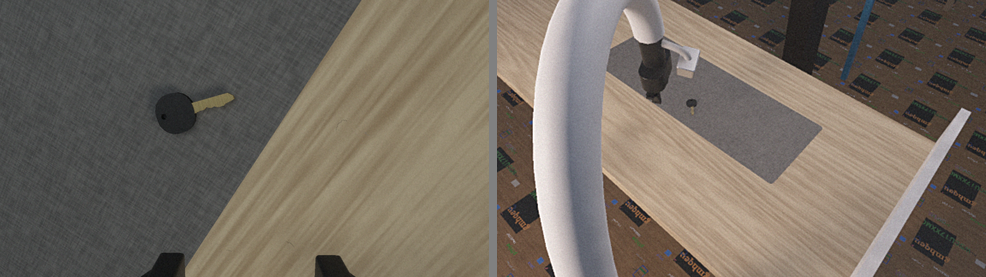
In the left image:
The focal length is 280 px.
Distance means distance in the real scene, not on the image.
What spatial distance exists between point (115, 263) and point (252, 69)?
0.616 ft

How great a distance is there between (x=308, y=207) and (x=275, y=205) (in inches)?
0.88

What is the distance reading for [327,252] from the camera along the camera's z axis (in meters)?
0.197

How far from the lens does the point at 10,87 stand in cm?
21.1

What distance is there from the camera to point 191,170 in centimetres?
20.1

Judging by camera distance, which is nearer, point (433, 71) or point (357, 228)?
point (433, 71)

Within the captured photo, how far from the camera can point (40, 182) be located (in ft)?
0.735

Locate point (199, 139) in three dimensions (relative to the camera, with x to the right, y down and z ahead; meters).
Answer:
(-0.031, 0.001, 0.195)

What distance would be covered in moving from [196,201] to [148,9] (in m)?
0.134

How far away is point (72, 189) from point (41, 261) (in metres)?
0.078

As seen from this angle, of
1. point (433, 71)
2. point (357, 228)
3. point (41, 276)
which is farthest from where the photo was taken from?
point (41, 276)

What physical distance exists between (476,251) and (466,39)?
132mm

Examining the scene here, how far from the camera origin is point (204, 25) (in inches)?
7.06

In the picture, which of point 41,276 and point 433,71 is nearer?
point 433,71

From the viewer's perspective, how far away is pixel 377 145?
178 millimetres

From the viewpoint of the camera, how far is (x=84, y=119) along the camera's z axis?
0.207 meters

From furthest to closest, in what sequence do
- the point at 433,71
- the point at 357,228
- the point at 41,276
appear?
the point at 41,276 → the point at 357,228 → the point at 433,71

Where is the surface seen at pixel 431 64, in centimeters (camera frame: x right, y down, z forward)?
(10.8, -4.3, 16.4)

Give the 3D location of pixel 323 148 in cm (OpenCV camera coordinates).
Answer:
(5.1, 0.7, 18.3)

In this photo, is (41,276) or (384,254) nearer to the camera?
(384,254)

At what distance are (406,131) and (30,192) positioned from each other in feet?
0.921

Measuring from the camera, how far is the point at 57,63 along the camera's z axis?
0.201m

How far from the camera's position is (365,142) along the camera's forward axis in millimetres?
178
